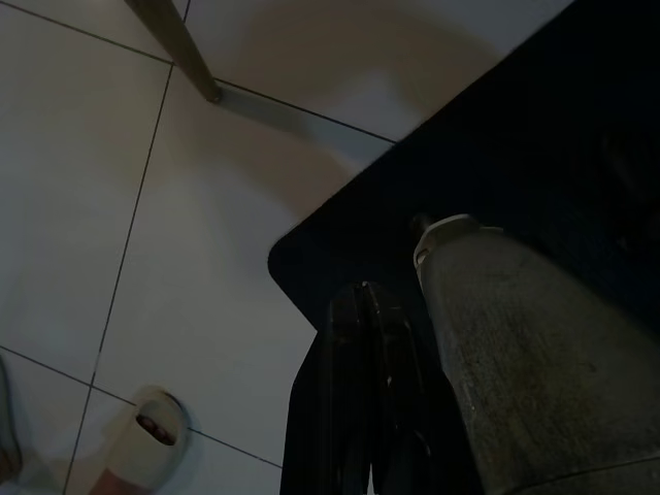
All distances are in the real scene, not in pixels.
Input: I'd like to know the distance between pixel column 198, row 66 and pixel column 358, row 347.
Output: Somewhere around 46.1 cm.
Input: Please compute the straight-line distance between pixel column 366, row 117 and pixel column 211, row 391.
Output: Straight line: 47.2 cm.
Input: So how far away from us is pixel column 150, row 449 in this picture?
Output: Somewhere near 61.1 cm.
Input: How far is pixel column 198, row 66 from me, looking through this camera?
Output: Looks like 45.3 cm.
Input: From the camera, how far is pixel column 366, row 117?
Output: Close to 56.1 cm.
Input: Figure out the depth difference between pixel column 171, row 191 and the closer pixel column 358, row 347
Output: Around 51.9 cm, I think.
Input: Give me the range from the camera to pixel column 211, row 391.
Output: It's roughly 64.1 cm from the lens.
